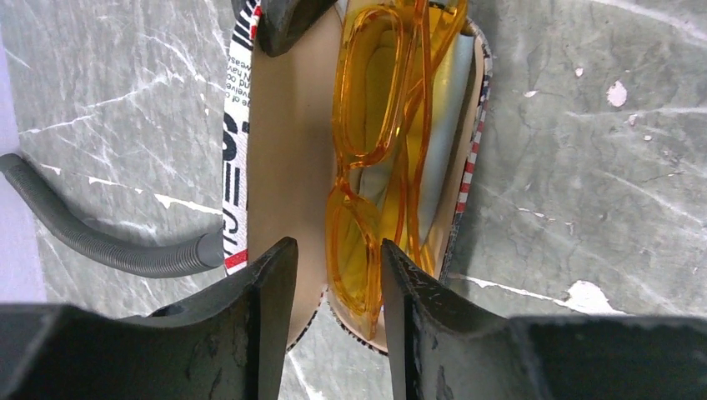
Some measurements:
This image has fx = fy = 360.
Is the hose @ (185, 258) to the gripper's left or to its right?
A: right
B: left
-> B: left
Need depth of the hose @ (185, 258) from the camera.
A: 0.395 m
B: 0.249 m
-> B: 0.249 m
